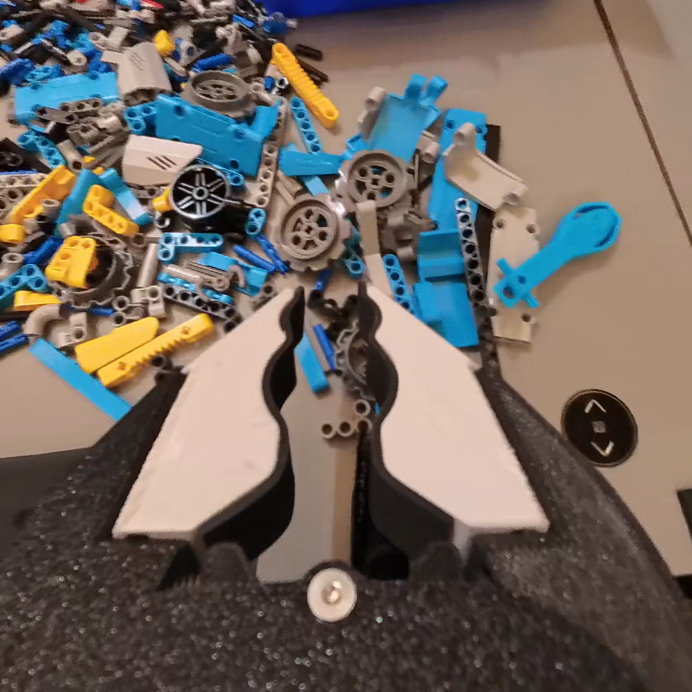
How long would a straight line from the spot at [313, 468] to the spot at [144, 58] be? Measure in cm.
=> approximately 23.5 centimeters
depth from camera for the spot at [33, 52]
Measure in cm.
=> approximately 23.5 centimeters
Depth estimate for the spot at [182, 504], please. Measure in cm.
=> approximately 6.7 centimeters
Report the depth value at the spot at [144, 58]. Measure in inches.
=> approximately 8.6 inches
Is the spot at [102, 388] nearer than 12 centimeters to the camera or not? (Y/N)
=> N
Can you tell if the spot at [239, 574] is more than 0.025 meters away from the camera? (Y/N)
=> Y
